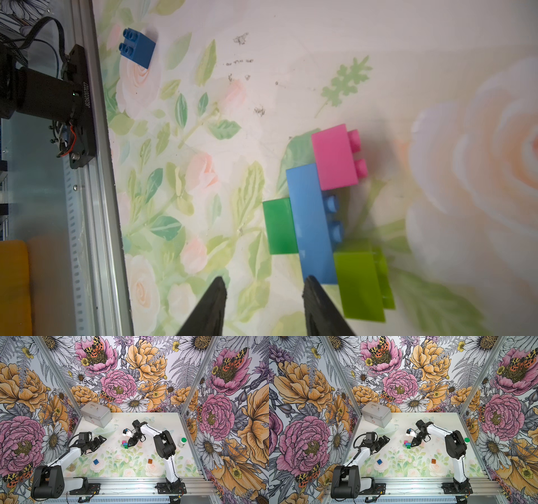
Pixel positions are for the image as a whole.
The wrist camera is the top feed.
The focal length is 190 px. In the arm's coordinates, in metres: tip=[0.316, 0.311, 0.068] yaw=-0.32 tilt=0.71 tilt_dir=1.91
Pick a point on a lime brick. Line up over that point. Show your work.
Lime brick: pixel (361, 285)
Where the gripper would land: (291, 259)
Offset right in the image ≈ 0.043 m
Offset up in the image ≈ -0.004 m
Image right, in the arm's axes = (cos(yaw), sin(yaw)) = (cos(-0.32), sin(-0.32)) = (0.949, -0.315)
Image up, in the arm's axes = (-sin(yaw), cos(yaw)) = (0.315, 0.949)
Move = offset right * image right + offset up * image up = 0.043 * (0.949, -0.315) + (-0.004) * (0.315, 0.949) = (0.040, -0.017) m
New position = tip + move = (0.316, 0.311) + (0.040, -0.017) = (0.356, 0.294) m
Distance to move = sqrt(0.040^2 + (-0.017)^2) = 0.043 m
Already lined up (within 0.02 m)? 0.043 >= 0.02, so no
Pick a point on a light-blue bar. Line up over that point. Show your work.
Light-blue bar: pixel (311, 221)
Where the gripper would land: (291, 259)
Offset right in the image ≈ 0.016 m
Offset up in the image ≈ 0.026 m
Image right, in the arm's axes = (cos(yaw), sin(yaw)) = (cos(-0.32), sin(-0.32)) = (0.949, -0.315)
Image up, in the arm's axes = (-sin(yaw), cos(yaw)) = (0.315, 0.949)
Move = offset right * image right + offset up * image up = 0.016 * (0.949, -0.315) + 0.026 * (0.315, 0.949) = (0.023, 0.020) m
New position = tip + move = (0.316, 0.311) + (0.023, 0.020) = (0.339, 0.331) m
Distance to move = sqrt(0.023^2 + 0.020^2) = 0.030 m
Already lined up (within 0.02 m)? 0.030 >= 0.02, so no
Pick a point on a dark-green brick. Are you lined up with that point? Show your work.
Dark-green brick: pixel (279, 225)
Where the gripper would land: (291, 259)
Offset right in the image ≈ -0.007 m
Offset up in the image ≈ 0.021 m
Image right, in the arm's axes = (cos(yaw), sin(yaw)) = (cos(-0.32), sin(-0.32)) = (0.949, -0.315)
Image up, in the arm's axes = (-sin(yaw), cos(yaw)) = (0.315, 0.949)
Move = offset right * image right + offset up * image up = -0.007 * (0.949, -0.315) + 0.021 * (0.315, 0.949) = (0.000, 0.022) m
New position = tip + move = (0.316, 0.311) + (0.000, 0.022) = (0.316, 0.333) m
Distance to move = sqrt(0.000^2 + 0.022^2) = 0.022 m
Lined up (within 0.02 m)? 0.022 >= 0.02, so no
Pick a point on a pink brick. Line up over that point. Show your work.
Pink brick: pixel (334, 157)
Where the gripper would land: (291, 259)
Offset right in the image ≈ 0.031 m
Offset up in the image ≈ 0.063 m
Image right, in the arm's axes = (cos(yaw), sin(yaw)) = (cos(-0.32), sin(-0.32)) = (0.949, -0.315)
Image up, in the arm's axes = (-sin(yaw), cos(yaw)) = (0.315, 0.949)
Move = offset right * image right + offset up * image up = 0.031 * (0.949, -0.315) + 0.063 * (0.315, 0.949) = (0.049, 0.050) m
New position = tip + move = (0.316, 0.311) + (0.049, 0.050) = (0.365, 0.361) m
Distance to move = sqrt(0.049^2 + 0.050^2) = 0.070 m
Already lined up (within 0.02 m)? 0.070 >= 0.02, so no
